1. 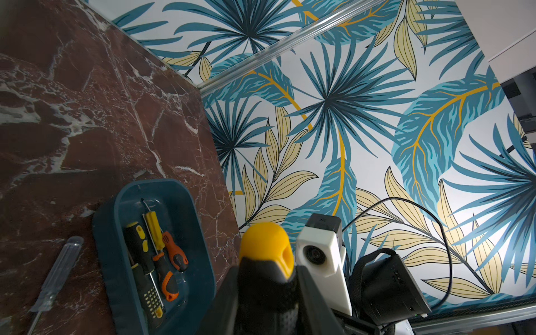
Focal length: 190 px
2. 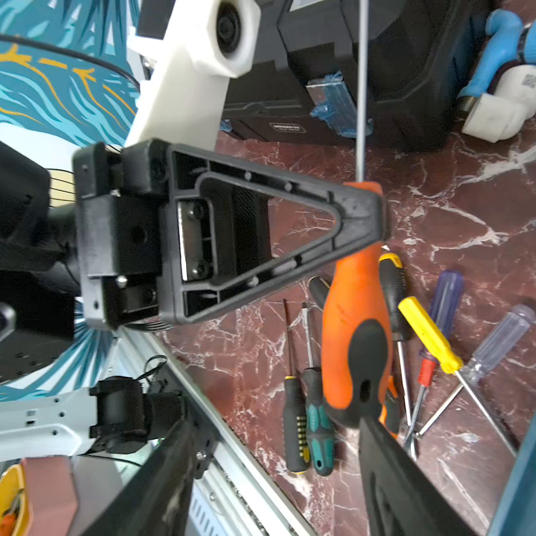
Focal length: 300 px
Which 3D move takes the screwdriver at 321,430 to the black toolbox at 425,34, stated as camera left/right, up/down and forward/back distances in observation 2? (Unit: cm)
6.7 centimetres right / 33.2 centimetres up / 8.8 centimetres back

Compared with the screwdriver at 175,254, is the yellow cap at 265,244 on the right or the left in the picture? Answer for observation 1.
right

